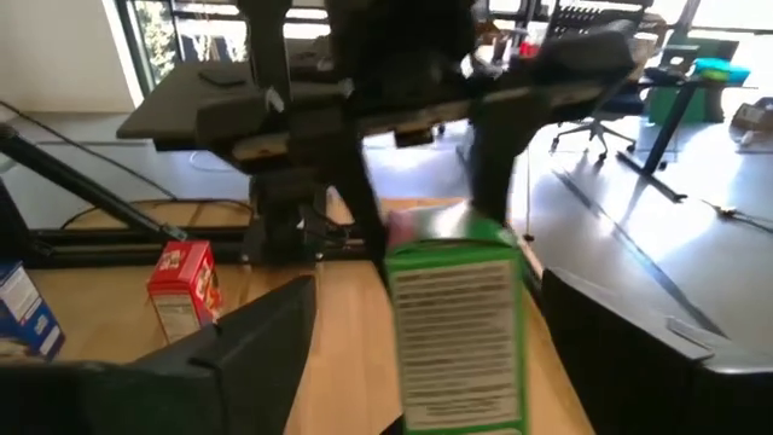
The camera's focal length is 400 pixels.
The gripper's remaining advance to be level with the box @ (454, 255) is 2.0 centimeters.
